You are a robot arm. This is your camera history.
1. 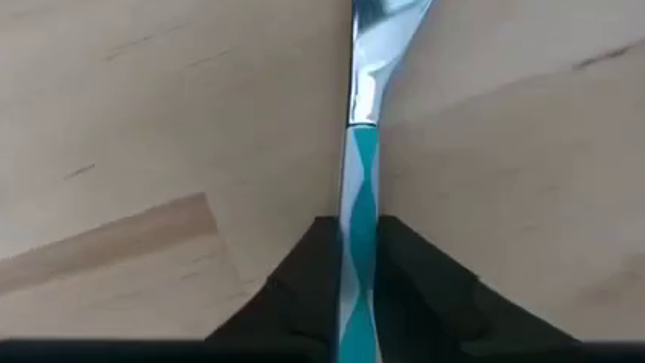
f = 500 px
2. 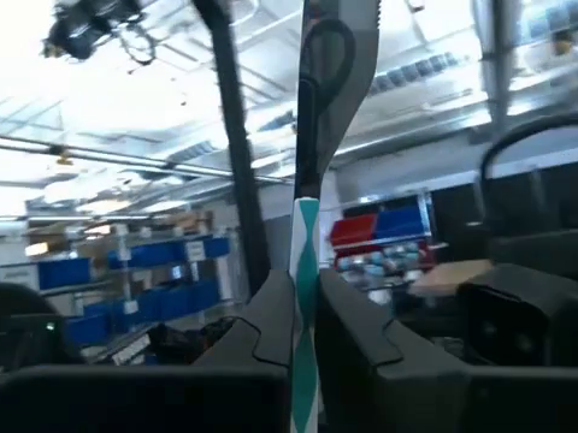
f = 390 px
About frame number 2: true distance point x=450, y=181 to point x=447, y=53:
148.3 cm.
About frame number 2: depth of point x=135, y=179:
443.4 cm.
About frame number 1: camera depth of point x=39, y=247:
11.0 cm.
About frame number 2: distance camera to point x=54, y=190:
400.0 cm.
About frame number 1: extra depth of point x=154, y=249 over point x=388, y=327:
2.6 cm.
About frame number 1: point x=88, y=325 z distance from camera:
11.5 cm.
